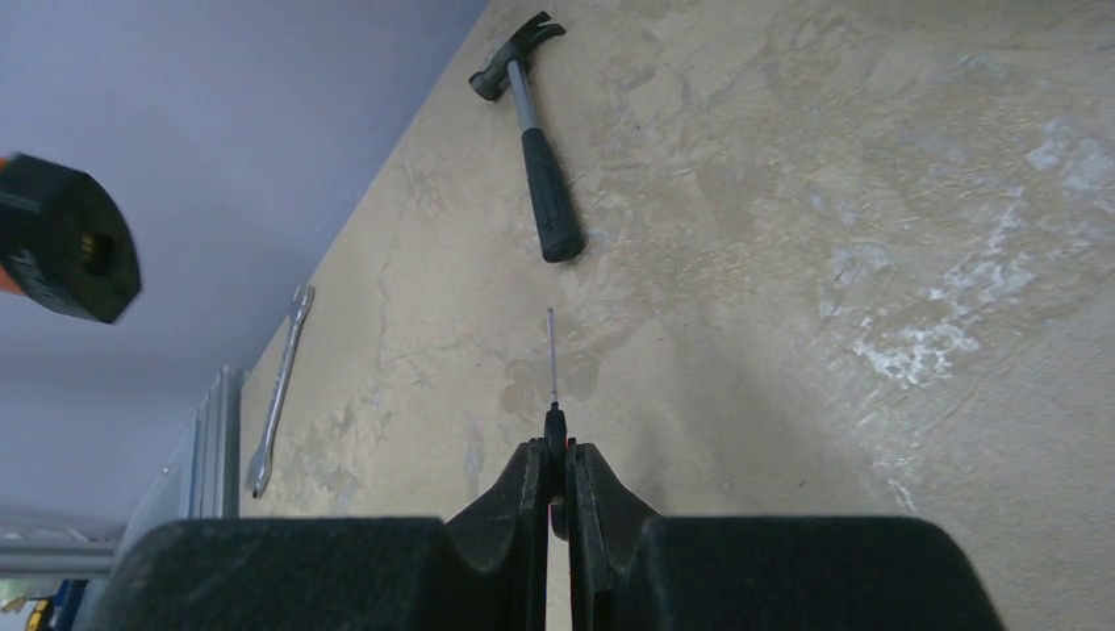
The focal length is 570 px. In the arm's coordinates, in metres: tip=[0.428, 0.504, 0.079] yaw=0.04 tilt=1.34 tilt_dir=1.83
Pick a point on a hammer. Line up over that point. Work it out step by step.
Hammer: at (505, 72)
Where the gripper would land: (679, 497)
Error right in the image ≈ -0.073 m
Error up in the image ≈ 0.254 m
Image right, in the arm's axes = (cos(yaw), sin(yaw)) = (cos(0.04), sin(0.04)) = (0.999, 0.040)
Image up, in the arm's axes = (-sin(yaw), cos(yaw)) = (-0.040, 0.999)
Move = error right × image right + error up × image up = -0.073 × (0.999, 0.040) + 0.254 × (-0.040, 0.999) = (-0.083, 0.251) m
New position = tip + move = (0.428, 0.504) + (-0.083, 0.251) = (0.345, 0.755) m
Distance to move = √((-0.083)² + 0.251²) = 0.264 m
Lined up already (within 0.02 m)? 0.264 ≥ 0.02, so no
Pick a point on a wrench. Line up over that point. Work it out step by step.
Wrench: at (257, 480)
Where the gripper would land: (679, 497)
Error right in the image ≈ -0.366 m
Error up in the image ≈ 0.071 m
Image right, in the arm's axes = (cos(yaw), sin(yaw)) = (cos(0.04), sin(0.04)) = (0.999, 0.040)
Image up, in the arm's axes = (-sin(yaw), cos(yaw)) = (-0.040, 0.999)
Move = error right × image right + error up × image up = -0.366 × (0.999, 0.040) + 0.071 × (-0.040, 0.999) = (-0.368, 0.056) m
New position = tip + move = (0.428, 0.504) + (-0.368, 0.056) = (0.060, 0.560) m
Distance to move = √((-0.368)² + 0.056²) = 0.372 m
Lined up already (within 0.02 m)? 0.372 ≥ 0.02, so no
